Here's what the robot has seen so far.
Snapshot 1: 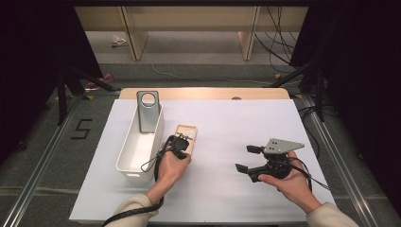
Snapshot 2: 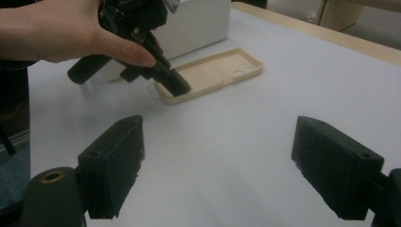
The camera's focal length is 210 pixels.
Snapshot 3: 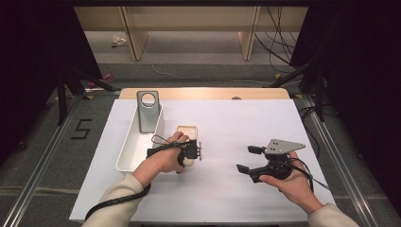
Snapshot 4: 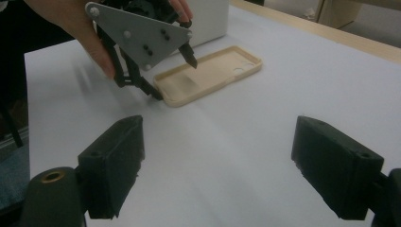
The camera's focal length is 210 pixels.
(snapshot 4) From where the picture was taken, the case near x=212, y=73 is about 33.3 centimeters away.
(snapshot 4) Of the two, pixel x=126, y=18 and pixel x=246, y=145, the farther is pixel x=246, y=145.
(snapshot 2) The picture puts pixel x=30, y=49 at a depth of 18.5 centimeters.
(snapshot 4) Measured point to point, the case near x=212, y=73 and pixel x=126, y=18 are 18.2 centimeters apart.
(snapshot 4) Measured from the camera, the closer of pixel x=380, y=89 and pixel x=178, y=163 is pixel x=178, y=163.
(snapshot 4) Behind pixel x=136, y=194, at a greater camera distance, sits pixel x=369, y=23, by 165.5 centimeters.
